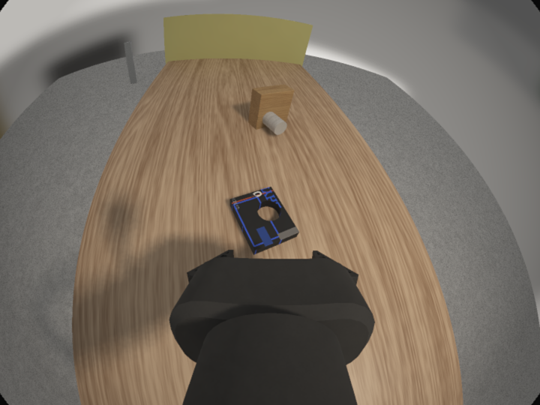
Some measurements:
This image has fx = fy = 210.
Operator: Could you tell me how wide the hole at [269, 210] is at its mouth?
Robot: 3.3 cm.
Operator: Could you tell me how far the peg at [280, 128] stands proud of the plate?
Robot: 4.2 cm.
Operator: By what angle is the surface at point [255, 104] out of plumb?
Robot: 0 deg.
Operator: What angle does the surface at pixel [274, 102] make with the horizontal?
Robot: 90 deg.
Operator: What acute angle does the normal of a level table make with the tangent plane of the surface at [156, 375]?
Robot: 90 deg.
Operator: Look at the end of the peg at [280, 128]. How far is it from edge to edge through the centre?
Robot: 3.1 cm.
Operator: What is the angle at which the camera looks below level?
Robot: 54 deg.
